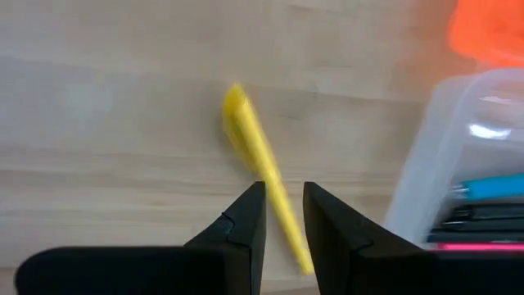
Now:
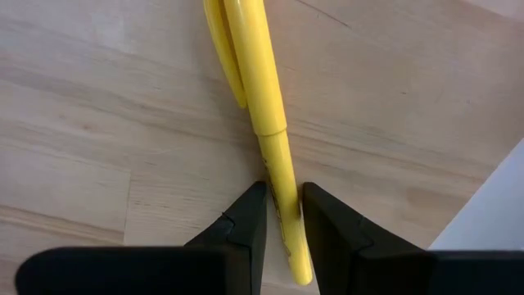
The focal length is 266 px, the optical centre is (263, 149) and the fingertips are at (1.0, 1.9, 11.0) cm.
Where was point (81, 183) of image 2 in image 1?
[160, 238]
